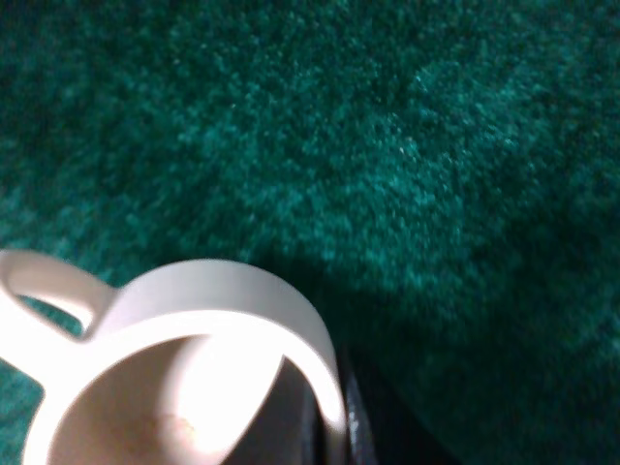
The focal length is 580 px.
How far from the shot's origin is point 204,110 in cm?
14.1

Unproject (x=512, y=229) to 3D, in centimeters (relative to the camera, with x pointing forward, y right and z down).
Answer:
(16.2, 5.6, -0.2)

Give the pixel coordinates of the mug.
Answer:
(183, 357)

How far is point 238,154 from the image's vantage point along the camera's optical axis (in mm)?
145

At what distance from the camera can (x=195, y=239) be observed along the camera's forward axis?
0.154m

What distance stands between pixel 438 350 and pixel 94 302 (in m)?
0.101

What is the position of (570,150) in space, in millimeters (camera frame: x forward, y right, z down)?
(156, 70, -23)

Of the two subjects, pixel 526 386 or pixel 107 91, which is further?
pixel 526 386

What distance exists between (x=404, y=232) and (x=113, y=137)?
7.8cm

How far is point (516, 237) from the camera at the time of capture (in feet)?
0.534

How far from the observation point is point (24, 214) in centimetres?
14.6

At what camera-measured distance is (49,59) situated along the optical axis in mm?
136

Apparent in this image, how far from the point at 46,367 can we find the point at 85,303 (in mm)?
16

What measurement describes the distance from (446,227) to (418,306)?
0.97 inches

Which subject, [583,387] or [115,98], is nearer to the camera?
[115,98]

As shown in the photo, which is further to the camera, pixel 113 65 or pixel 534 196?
pixel 534 196

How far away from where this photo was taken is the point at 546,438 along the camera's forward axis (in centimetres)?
8.1

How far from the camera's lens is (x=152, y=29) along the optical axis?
0.135m
